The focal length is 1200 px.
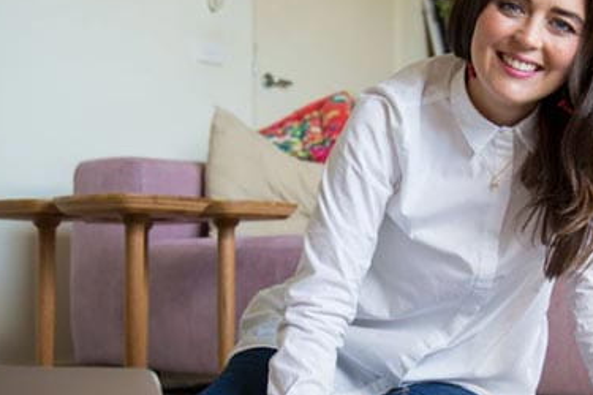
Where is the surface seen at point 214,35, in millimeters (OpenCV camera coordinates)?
(-277, -546, 4092)

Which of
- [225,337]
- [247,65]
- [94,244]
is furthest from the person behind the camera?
[247,65]

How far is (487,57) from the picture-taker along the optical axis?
4.40 feet

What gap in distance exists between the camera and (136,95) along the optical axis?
3769mm

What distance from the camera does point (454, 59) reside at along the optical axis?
4.80ft

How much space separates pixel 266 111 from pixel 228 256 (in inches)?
66.3

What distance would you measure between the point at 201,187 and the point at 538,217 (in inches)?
75.2

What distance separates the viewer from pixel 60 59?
11.6 feet

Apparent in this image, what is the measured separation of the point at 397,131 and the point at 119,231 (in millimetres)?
1817

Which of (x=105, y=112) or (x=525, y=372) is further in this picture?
(x=105, y=112)

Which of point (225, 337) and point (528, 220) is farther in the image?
point (225, 337)

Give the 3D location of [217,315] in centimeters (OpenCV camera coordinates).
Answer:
(-18, 27, 279)

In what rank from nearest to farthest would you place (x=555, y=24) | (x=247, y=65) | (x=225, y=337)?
(x=555, y=24)
(x=225, y=337)
(x=247, y=65)

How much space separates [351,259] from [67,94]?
7.62ft

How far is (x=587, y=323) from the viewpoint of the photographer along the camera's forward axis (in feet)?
4.69

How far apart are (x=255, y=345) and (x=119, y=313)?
157 cm

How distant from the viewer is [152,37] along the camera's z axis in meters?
3.84

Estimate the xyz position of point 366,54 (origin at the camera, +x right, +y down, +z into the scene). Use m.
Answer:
(0.28, -0.58, 4.85)

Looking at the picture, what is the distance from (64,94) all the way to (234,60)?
813 mm

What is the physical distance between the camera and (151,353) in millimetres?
3003

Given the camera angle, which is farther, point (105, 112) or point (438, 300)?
point (105, 112)

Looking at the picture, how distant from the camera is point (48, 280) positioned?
2.87 m

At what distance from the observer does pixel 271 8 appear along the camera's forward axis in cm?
435
